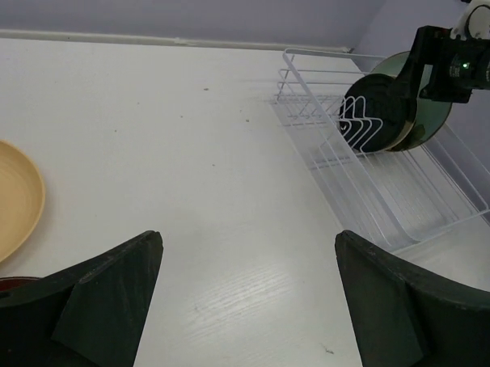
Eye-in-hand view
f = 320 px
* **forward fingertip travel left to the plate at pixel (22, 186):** 0.16 m
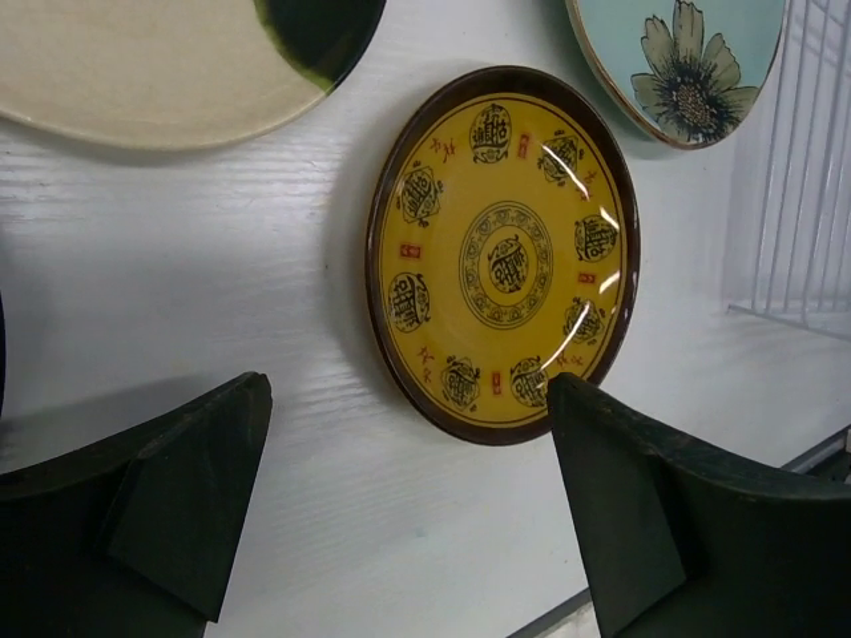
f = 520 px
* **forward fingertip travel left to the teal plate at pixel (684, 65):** 0.19 m
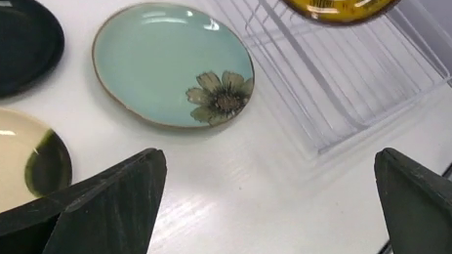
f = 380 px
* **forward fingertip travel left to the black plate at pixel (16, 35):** 0.24 m
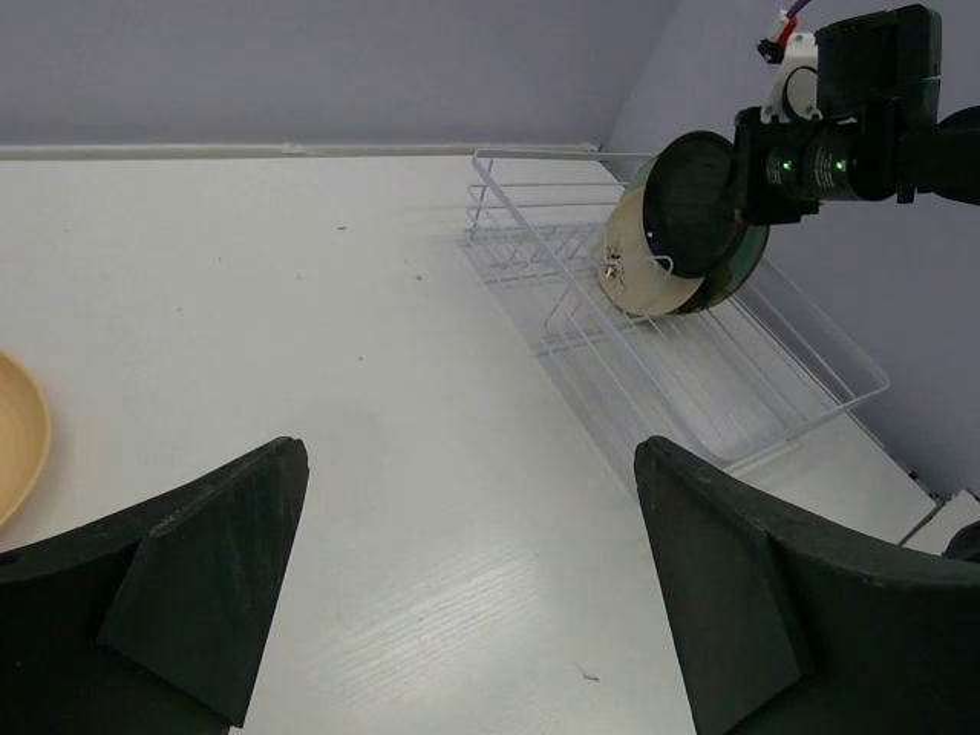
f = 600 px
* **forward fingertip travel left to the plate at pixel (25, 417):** 0.14 m
